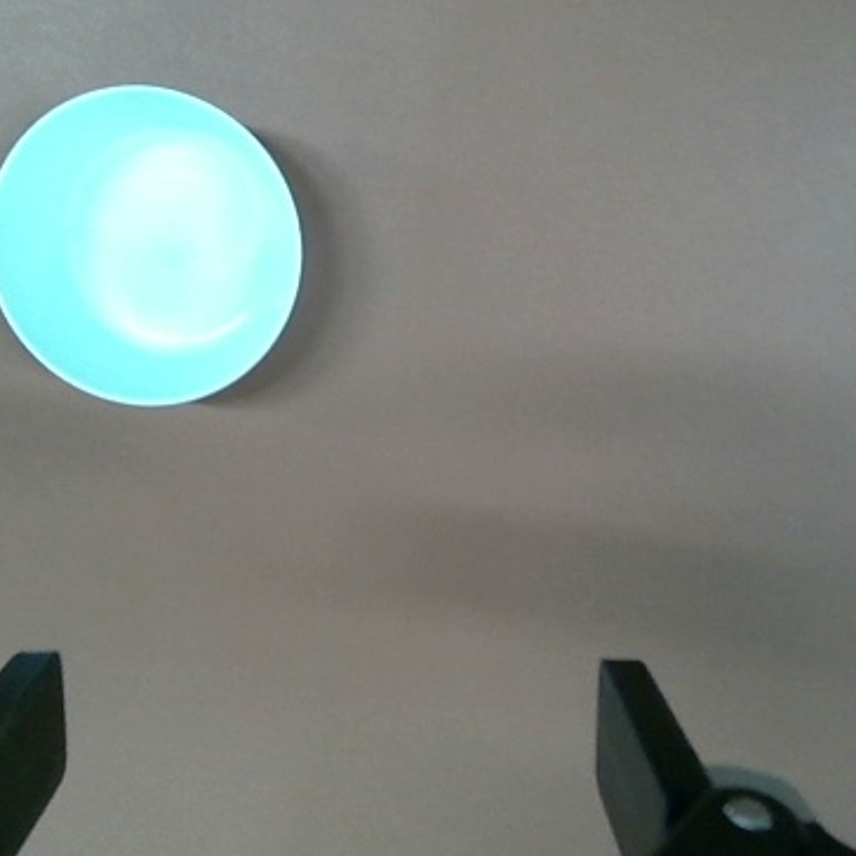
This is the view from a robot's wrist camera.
**Question:** Approach-axis distance from fingertips to the blue bowl seen at <146, 245>, please.
**Answer:** 226 mm

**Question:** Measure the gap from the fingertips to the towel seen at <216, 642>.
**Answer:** Not in frame

